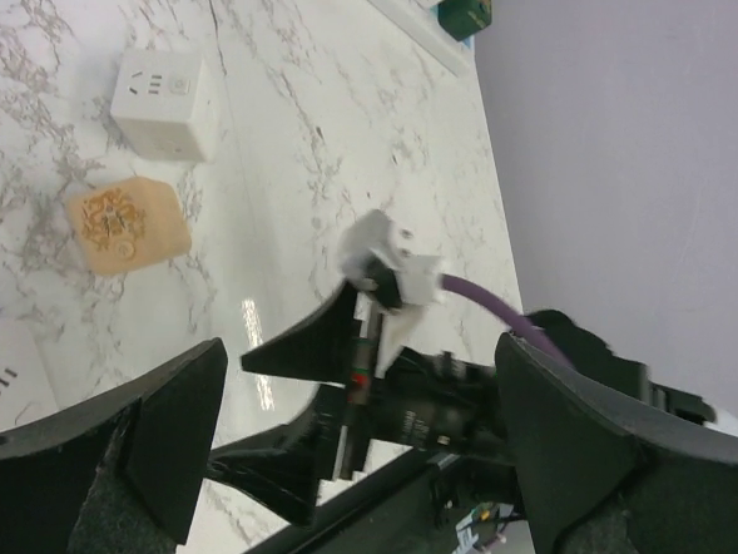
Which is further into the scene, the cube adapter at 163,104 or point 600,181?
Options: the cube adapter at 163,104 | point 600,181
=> point 600,181
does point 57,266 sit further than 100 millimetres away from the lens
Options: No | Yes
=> Yes
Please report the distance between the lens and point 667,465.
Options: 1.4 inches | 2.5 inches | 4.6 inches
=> 2.5 inches
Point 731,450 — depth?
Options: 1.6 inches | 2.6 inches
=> 2.6 inches
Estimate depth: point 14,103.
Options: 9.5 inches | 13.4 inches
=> 13.4 inches
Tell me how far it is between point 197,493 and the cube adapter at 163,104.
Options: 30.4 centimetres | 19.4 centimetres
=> 30.4 centimetres
